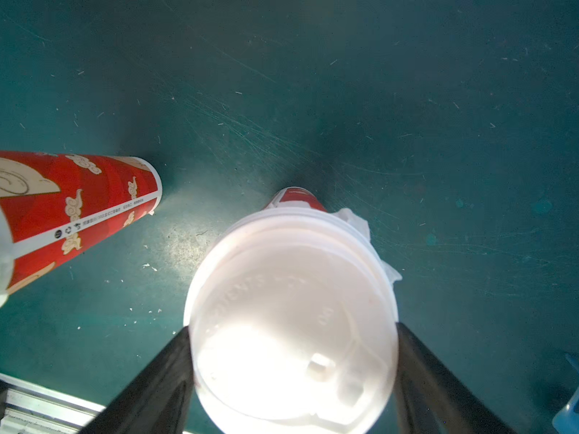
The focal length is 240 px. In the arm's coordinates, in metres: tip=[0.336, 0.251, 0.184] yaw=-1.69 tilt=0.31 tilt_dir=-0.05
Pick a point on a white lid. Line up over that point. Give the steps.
White lid: pixel (291, 317)
Spot straight below the gripper: (288, 343)
Error right in the picture: about 0.002 m
Error up in the picture: about 0.018 m
Picture right, in the arm's axes = (cos(yaw), sin(yaw)) = (cos(-1.69), sin(-1.69)) = (-0.119, -0.993)
Picture up, in the arm's axes = (-sin(yaw), cos(yaw)) = (0.993, -0.119)
Move = error right * picture right + error up * picture up = 0.002 * (-0.119, -0.993) + 0.018 * (0.993, -0.119) = (0.018, -0.004) m
New position = tip + move = (0.336, 0.251) + (0.018, -0.004) = (0.354, 0.247) m
Distance to move = sqrt(0.018^2 + (-0.004)^2) = 0.018 m
Lined up before the move (within 0.02 m)? 0.018 < 0.02, so yes
